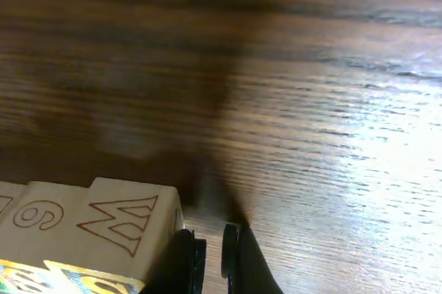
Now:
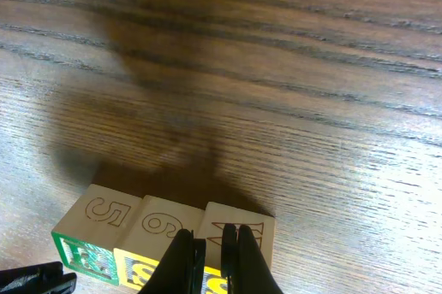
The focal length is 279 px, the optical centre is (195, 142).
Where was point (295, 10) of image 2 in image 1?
out of view
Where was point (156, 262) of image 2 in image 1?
[22, 266]
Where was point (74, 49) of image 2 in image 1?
out of view
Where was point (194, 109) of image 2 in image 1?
[31, 54]
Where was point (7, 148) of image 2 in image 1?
out of view
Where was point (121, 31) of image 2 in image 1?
out of view
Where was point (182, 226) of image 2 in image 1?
[65, 216]
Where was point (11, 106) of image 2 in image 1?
out of view
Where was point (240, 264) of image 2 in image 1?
on the gripper
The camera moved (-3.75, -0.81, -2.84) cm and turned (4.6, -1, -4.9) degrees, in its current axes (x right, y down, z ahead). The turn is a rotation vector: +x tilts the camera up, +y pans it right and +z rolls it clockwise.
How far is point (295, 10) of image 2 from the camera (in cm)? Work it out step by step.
In image 1: out of view, so can't triangulate
Estimated depth ≈ 7.3 cm
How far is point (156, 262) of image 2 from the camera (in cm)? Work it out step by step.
In image 1: (22, 266)
Lens distortion: small
With the camera's turn undone = (22, 266) rotated by (-4.6, 1, 4.9) degrees = (11, 277)
Parallax in x = 11 − 156 = -145 px
Pixels from centre = 11 − 195 = -184 px
Depth = (focal length × move right − pixels from centre × move ahead) ÷ parallax = (279 × (-3.75) − (-184) × (-2.84)) ÷ (-145) = (-1046.25 − 522.56) ÷ (-145) = -1568.81 ÷ (-145) = 10.8 cm
